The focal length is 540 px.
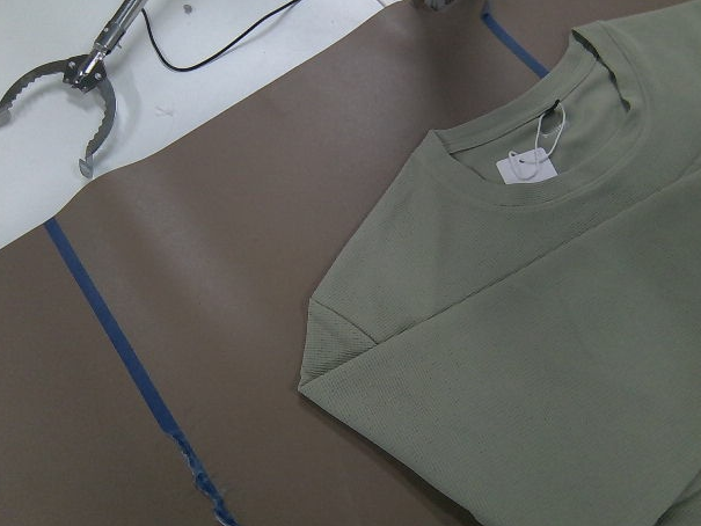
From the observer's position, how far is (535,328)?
0.372 m

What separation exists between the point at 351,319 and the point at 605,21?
34.5cm

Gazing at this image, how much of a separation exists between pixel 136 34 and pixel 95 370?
425mm

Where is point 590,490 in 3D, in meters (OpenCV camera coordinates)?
(0.149, 0.142, 0.333)

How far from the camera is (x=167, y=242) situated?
414 mm

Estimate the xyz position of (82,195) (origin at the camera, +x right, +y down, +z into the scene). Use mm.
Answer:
(-213, -54, 431)

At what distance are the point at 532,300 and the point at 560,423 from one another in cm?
8.4

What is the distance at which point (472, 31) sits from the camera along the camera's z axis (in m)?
0.470

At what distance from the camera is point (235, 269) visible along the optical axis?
0.404 metres

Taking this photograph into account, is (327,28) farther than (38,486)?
Yes

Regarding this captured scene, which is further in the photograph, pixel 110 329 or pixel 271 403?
pixel 110 329

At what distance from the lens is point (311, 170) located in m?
0.430

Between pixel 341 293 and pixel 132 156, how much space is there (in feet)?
1.017

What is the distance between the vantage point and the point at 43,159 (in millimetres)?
570

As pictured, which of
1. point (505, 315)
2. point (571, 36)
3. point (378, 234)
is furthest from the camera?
point (571, 36)

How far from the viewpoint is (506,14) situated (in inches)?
18.68

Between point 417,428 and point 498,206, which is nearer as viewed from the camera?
point 417,428

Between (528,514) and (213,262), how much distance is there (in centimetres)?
27.4

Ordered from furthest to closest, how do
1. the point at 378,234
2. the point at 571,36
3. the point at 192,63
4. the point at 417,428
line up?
the point at 192,63, the point at 571,36, the point at 378,234, the point at 417,428

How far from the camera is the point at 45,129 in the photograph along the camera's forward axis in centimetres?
58.4

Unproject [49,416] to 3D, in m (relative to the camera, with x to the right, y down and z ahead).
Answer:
(-0.207, 0.105, 0.373)

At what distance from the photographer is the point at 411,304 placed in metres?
0.386

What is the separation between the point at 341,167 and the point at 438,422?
207 millimetres
